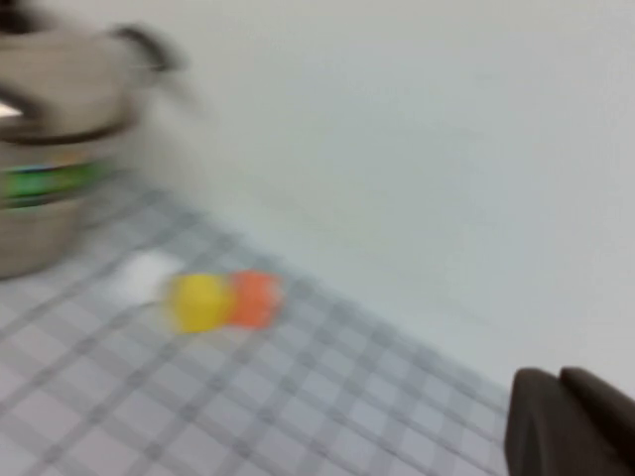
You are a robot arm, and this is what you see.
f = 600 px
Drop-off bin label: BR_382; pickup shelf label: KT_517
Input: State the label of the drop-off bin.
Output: The drop-off bin label is BR_382.
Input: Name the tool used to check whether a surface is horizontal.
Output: A spirit level
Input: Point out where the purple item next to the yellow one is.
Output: There is no purple item next to the yellow one; the items beside it are orange-red and white.
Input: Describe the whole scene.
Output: A blurry view shows a grey and white checkered surface against a plain pale wall. White, yellow and orange-red items sit in a row near the wall, with a large beige and brown object with a green band at the left. A dark part of what is likely the gripper shows at the bottom right.
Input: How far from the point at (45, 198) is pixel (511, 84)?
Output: approx. 38.2 centimetres
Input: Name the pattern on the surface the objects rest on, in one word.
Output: Checkered
